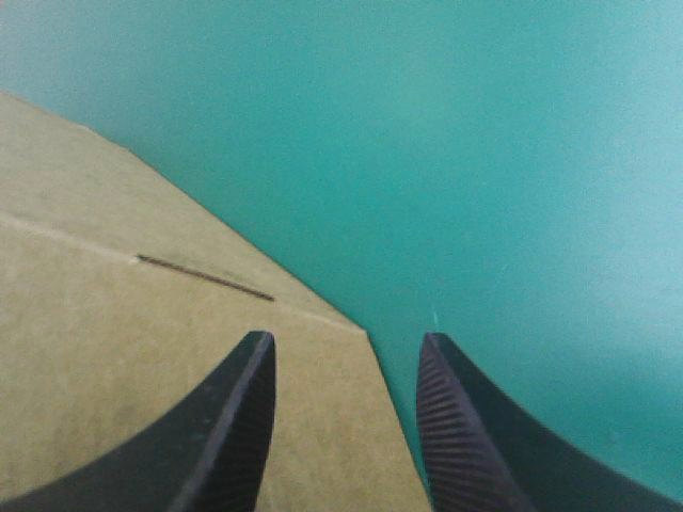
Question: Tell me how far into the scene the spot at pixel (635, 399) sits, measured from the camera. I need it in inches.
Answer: Depth: 7 in.

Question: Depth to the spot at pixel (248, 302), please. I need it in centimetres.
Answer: The spot at pixel (248, 302) sits about 19 cm away.

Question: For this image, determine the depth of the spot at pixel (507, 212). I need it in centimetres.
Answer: I'd estimate 21 cm.

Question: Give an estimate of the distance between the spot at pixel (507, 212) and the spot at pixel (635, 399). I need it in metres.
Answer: They're about 0.08 m apart.

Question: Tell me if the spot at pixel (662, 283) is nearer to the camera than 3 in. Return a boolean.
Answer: false

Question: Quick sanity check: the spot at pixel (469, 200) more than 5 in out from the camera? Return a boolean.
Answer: true

